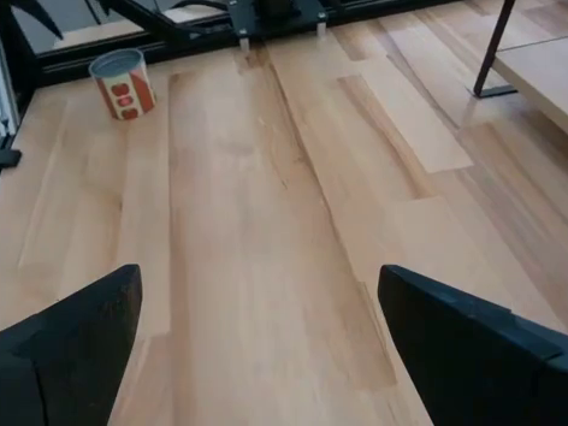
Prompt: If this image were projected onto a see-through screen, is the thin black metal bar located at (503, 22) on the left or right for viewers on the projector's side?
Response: Right.

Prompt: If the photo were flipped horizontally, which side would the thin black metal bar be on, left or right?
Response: Left.

